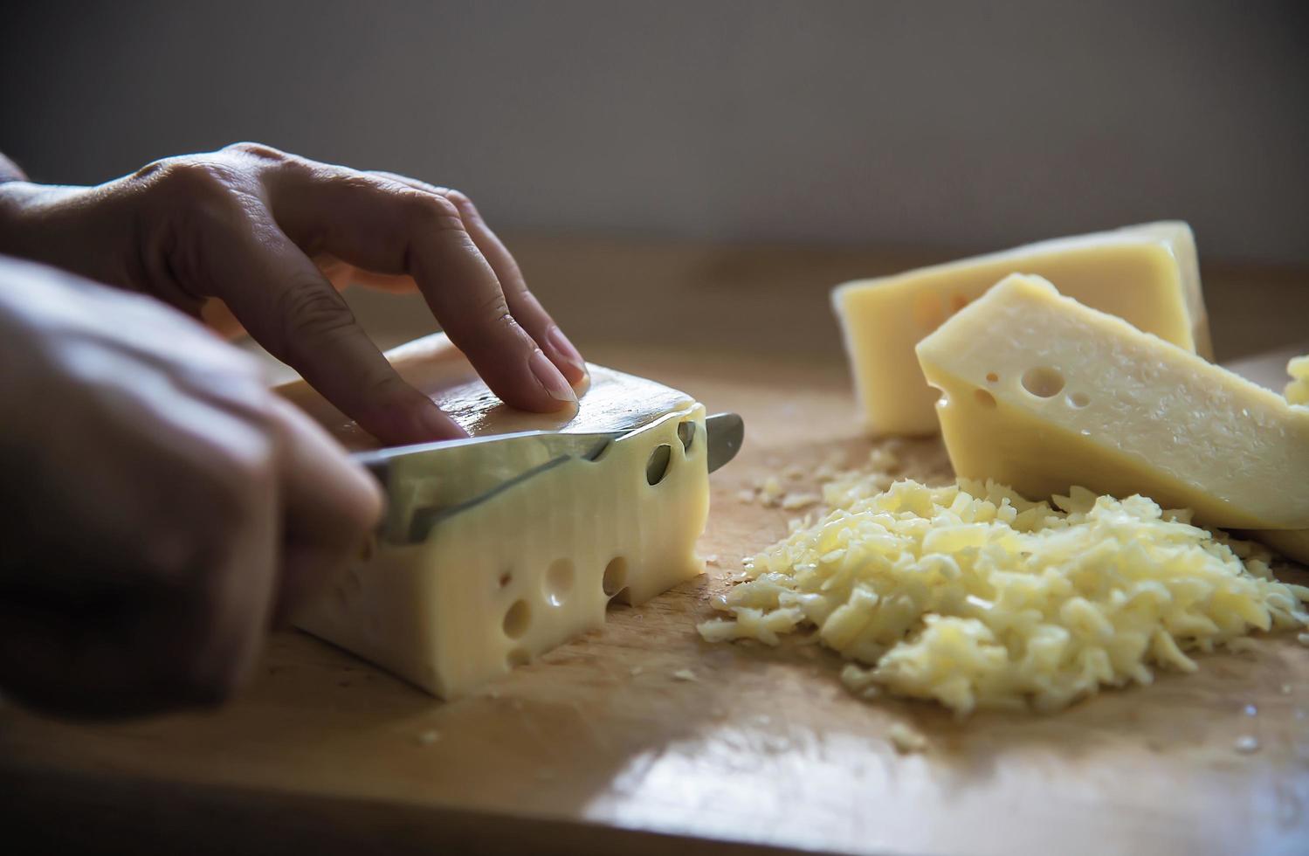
What's the spatial distance between the cheese with holes at (522, 532) and the knife at (500, 469)?
A: 0.089 m
B: 0.020 m
C: 0.042 m
=> B
How far does the knife at (500, 469) lie from the point of view of this shot?
A: 0.925 m
B: 0.519 m
=> B
